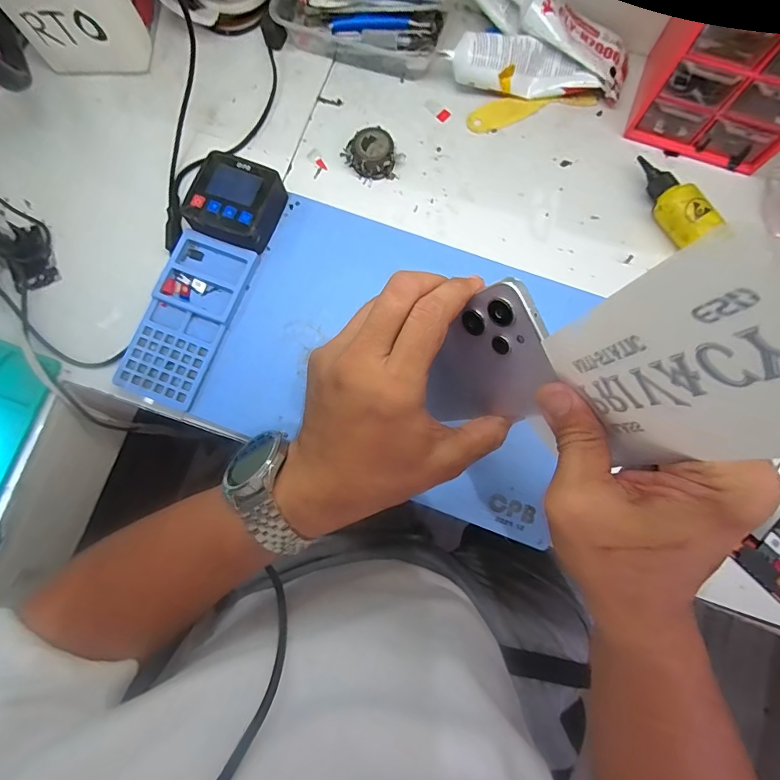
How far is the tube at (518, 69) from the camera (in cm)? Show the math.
Opposite edges: (450, 53), (603, 86)
True size ~ 14.6 cm
Apparent size = sqrt((603 - 450)**2 + (86 - 53)**2) = 157 px
Focal length ~ 440 px
Depth = focal length * true size / apparent size = 440 * 14.6 / 157 = 40.9 cm
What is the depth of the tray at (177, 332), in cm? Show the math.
Opposite edges: (221, 241), (147, 401)
True size ~ 15.4 cm
Apparent size = sqrt((221 - 147)**2 + (401 - 241)**2) = 176 px
Depth = focal length * true size / apparent size = 440 * 15.4 / 176 = 38.5 cm
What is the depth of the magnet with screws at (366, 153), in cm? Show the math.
Opposite edges: (372, 126), (372, 180)
True size ~ 5.0 cm
Apparent size = 180 - 126 = 54 px
Depth = focal length * true size / apparent size = 440 * 5.0 / 54 = 40.7 cm
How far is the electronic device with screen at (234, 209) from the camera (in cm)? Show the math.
Opposite edges: (192, 183), (280, 218)
True size ~ 8.5 cm
Apparent size = sqrt((280 - 192)**2 + (218 - 183)**2) = 95 px
Depth = focal length * true size / apparent size = 440 * 8.5 / 95 = 39.4 cm
